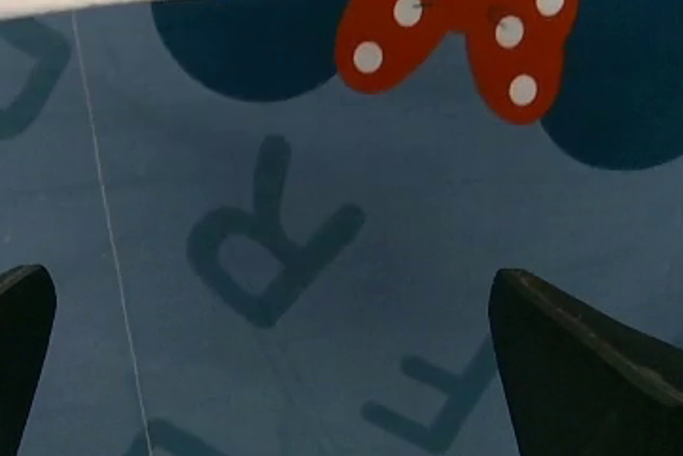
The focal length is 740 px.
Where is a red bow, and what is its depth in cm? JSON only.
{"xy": [515, 19], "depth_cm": 23.6}
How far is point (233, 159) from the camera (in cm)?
24.5
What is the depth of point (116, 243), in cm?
25.1
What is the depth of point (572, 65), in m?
0.240
